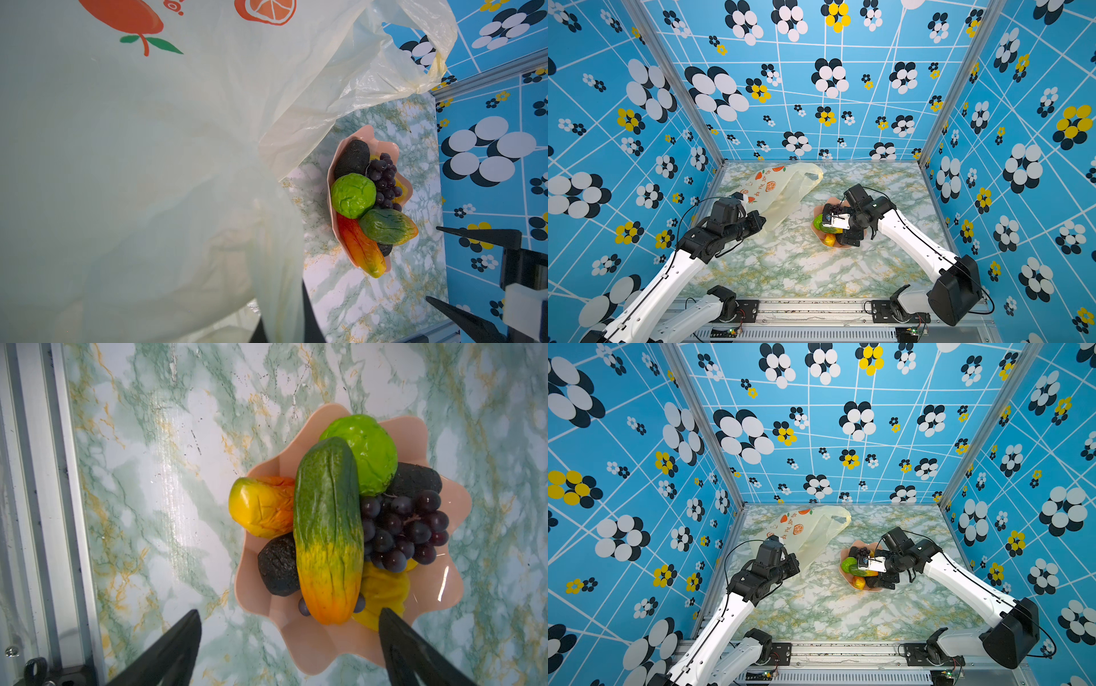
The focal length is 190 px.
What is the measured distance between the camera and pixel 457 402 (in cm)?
27.4

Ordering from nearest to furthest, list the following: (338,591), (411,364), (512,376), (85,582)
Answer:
(338,591) → (85,582) → (411,364) → (512,376)

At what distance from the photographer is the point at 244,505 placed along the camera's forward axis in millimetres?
130

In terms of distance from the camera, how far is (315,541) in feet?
0.410

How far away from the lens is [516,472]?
0.297 m

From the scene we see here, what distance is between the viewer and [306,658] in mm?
187

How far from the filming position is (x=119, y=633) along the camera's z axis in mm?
215

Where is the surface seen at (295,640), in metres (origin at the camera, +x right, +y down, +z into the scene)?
(0.006, 0.122, 0.191)

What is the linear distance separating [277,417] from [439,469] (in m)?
0.238

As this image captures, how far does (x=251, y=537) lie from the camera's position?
187 mm

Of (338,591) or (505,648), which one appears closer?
(338,591)

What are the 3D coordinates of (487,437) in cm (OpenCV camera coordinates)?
(29.6, -10.2, 28.5)

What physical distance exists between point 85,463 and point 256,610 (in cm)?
23.0

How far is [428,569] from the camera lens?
224 mm

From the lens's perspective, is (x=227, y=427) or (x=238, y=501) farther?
(x=227, y=427)

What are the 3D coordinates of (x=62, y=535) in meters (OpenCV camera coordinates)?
(-0.239, 0.025, 0.201)

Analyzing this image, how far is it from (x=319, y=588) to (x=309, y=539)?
3.2 centimetres

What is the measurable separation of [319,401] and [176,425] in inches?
6.68

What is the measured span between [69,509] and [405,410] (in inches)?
16.33

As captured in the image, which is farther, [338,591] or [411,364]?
[411,364]

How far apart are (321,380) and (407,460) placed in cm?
13.9

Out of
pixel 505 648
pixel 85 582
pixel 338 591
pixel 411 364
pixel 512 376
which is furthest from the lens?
pixel 505 648

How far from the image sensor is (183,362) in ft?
0.696
